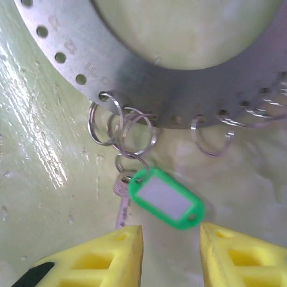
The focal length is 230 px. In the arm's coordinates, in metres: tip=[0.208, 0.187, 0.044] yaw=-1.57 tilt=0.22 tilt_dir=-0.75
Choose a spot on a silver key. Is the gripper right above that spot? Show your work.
Silver key: pixel (121, 188)
Going straight down, the gripper lands at: (161, 194)
Error right in the picture ≈ -0.021 m
Error up in the picture ≈ 0.006 m
Picture right, in the arm's axes = (cos(yaw), sin(yaw)) = (cos(-1.57), sin(-1.57)) = (0.001, -1.000)
Picture up, in the arm's axes = (-sin(yaw), cos(yaw)) = (1.000, 0.001)
Move = error right · picture right + error up · picture up = -0.021 · (0.001, -1.000) + 0.006 · (1.000, 0.001) = (0.006, 0.021) m
Goal = tip + move = (0.208, 0.187) + (0.006, 0.021) = (0.214, 0.208) m
Distance to move = √(0.006² + 0.021²) = 0.022 m
Lined up (within 0.02 m)? 0.022 ≥ 0.02, so no
